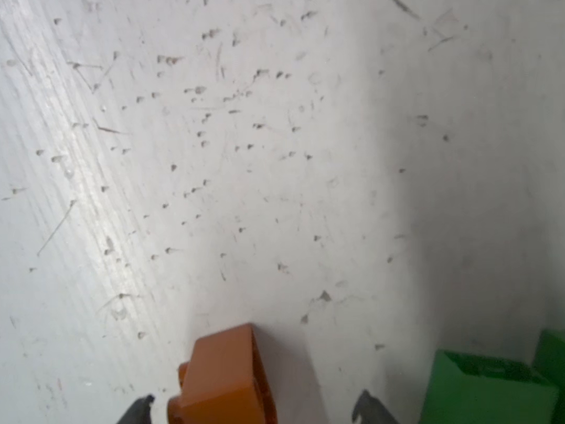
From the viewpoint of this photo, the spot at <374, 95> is 4 inches away.
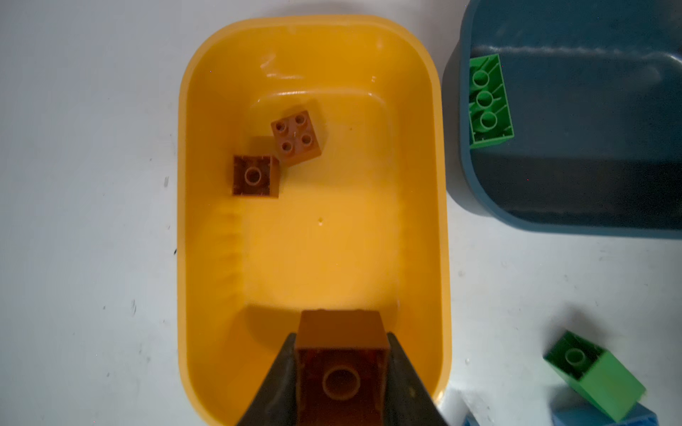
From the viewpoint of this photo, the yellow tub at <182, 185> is 6 inches away.
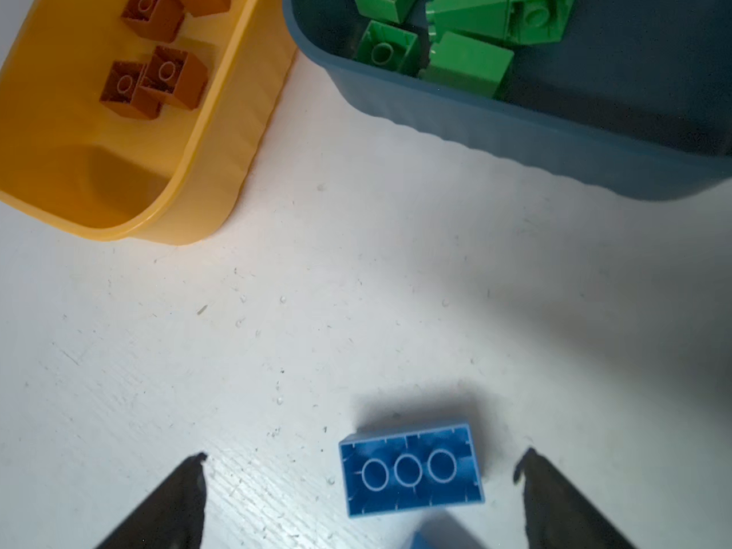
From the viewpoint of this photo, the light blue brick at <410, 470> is 7 inches away.
